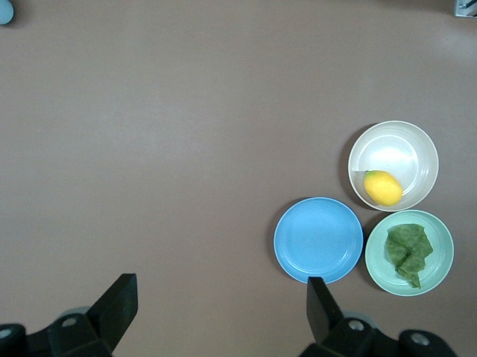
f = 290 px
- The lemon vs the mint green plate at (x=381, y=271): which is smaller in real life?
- the lemon
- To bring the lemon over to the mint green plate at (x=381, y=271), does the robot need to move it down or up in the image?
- down
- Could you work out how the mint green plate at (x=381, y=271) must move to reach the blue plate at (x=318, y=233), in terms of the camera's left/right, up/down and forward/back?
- left 145 millimetres, up 85 millimetres, forward 2 millimetres
